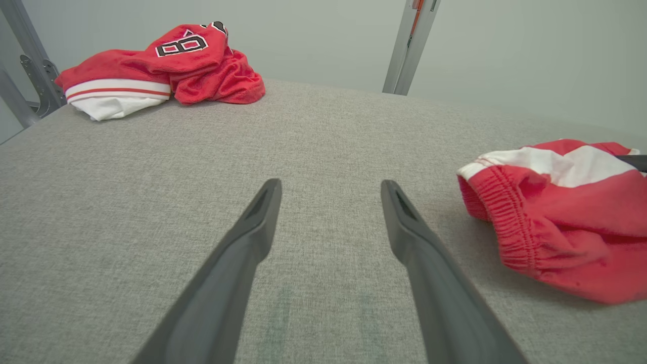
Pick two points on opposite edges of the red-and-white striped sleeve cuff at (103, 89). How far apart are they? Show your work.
Physical span ≈ 11.3 cm
Endpoints: (66, 90), (169, 88)
Span in the image = √((169 - 66)² + (90 - 88)²) = 103 px
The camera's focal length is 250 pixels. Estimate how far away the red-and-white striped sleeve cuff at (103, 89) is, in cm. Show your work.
Distance = focal length × physical span / span in the image = 250 × 11.3 / 103 = 27.4 cm
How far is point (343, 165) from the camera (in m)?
0.234
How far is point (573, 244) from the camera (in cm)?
14.3
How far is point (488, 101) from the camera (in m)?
0.711
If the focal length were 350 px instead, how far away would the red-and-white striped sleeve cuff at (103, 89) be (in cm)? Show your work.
Distance = focal length × physical span / span in the image = 350 × 11.3 / 103 = 38.4 cm
